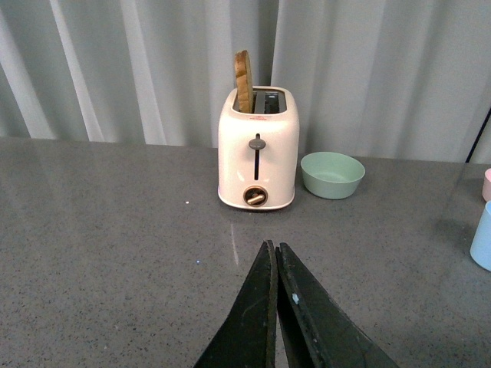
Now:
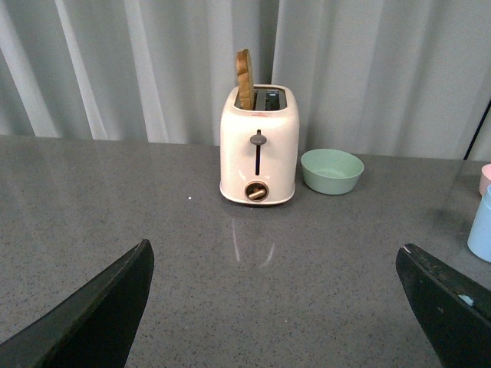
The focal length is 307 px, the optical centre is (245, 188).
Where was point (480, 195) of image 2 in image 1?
[484, 200]
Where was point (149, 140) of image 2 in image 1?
[147, 142]
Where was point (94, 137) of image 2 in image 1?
[91, 139]
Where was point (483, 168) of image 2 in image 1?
[486, 172]
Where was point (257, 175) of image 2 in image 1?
[256, 179]
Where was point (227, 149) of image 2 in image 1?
[225, 154]
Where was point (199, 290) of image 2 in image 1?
[196, 300]
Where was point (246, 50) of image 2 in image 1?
[245, 52]
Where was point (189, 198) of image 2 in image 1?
[187, 202]
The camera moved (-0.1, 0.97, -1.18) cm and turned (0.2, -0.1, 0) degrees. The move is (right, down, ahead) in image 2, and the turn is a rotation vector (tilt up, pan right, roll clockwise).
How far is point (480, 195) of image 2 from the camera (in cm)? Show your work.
Same point in image 1: (484, 200)
Lens distortion: small
With the camera's turn undone = (484, 200) rotated by (-0.2, 0.1, 0) degrees = (485, 201)
Parallax in y = 201 - 195 = 6 px, too small to triangulate
Depth ≈ 58.9 cm
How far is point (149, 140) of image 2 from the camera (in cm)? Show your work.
Same point in image 1: (147, 142)
Lens distortion: small
With the camera's turn undone = (147, 142) rotated by (-0.2, 0.1, 0) degrees = (148, 143)
Parallax in y = 143 - 140 = 3 px, too small to triangulate
Depth ≈ 78.4 cm
